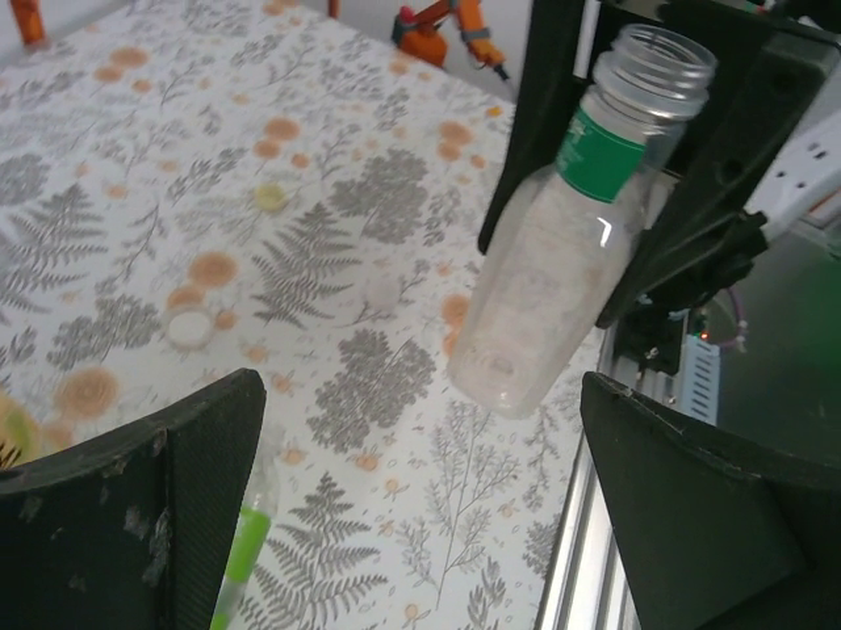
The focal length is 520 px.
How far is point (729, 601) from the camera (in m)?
0.08
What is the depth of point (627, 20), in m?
0.20
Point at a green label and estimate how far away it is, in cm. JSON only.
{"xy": [597, 160], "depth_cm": 19.8}
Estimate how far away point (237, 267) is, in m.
0.48
